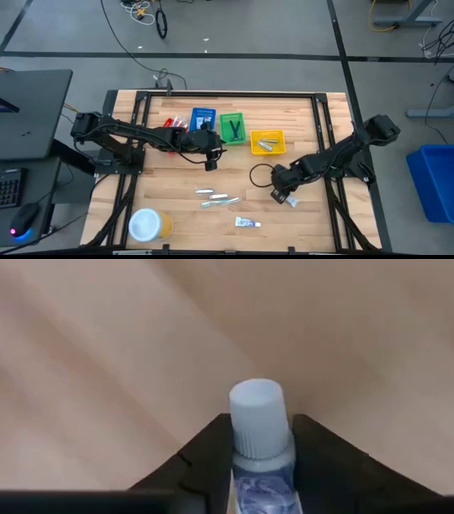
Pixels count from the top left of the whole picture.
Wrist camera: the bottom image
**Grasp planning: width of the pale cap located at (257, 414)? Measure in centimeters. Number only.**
1.6

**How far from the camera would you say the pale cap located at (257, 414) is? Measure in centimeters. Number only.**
9.2

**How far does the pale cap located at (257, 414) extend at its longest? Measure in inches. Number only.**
0.9

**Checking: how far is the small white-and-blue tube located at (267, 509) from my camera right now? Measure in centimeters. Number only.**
10.0

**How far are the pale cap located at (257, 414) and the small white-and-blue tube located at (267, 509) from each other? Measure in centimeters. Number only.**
3.2

